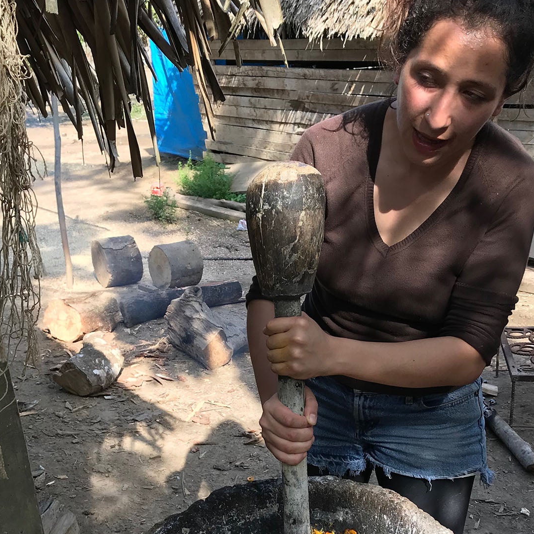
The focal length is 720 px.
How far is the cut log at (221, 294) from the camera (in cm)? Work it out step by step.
Endpoints: (202, 296), (242, 290)
True size ≈ 31.9 cm
Apparent size = √((242 - 202)² + (296 - 290)²) = 40 px
Distance from the camera = focal length × true size / apparent size = 720 × 31.9 / 40 = 574.2 cm
